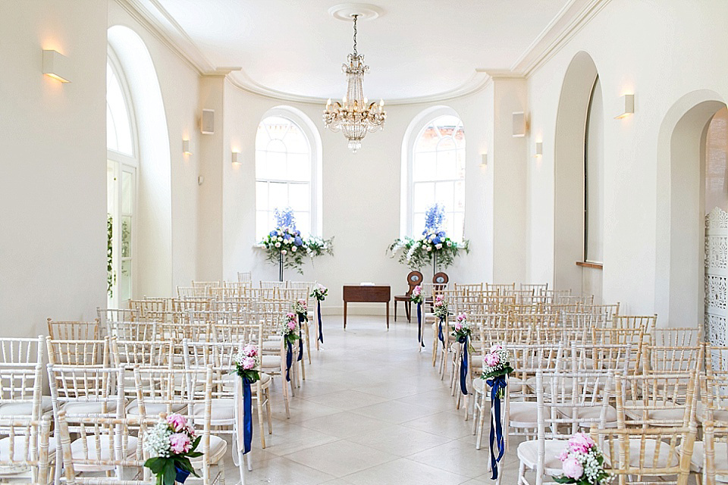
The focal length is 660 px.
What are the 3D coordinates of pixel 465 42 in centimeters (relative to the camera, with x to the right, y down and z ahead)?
(142, -278, 923)

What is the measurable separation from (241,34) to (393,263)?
6033 millimetres

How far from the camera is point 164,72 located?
891 cm

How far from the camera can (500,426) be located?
4270 mm

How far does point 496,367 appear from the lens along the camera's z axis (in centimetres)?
411

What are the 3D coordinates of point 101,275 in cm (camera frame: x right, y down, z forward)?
(-264, 33, 669)

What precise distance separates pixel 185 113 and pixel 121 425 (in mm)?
7822

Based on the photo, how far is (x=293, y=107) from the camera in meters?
13.2

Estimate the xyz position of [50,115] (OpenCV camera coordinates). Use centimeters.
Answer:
(-267, -108, 566)

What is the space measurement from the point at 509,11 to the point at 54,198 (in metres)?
5.47

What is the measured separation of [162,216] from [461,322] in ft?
16.2

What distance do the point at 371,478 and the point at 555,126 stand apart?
20.8 ft

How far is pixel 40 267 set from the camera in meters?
5.48

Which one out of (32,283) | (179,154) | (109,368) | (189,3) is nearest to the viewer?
(109,368)

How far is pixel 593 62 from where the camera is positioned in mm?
8461

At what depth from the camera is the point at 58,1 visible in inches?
227

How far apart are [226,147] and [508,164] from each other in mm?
4722

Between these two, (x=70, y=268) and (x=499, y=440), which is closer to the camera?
(x=499, y=440)

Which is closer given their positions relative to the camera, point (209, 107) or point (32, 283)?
point (32, 283)

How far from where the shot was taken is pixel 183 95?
32.3 feet

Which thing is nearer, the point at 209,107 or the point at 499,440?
the point at 499,440

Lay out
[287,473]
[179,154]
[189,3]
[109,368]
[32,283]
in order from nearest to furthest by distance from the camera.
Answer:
1. [109,368]
2. [287,473]
3. [32,283]
4. [189,3]
5. [179,154]

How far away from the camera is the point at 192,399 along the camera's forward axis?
3.92 metres
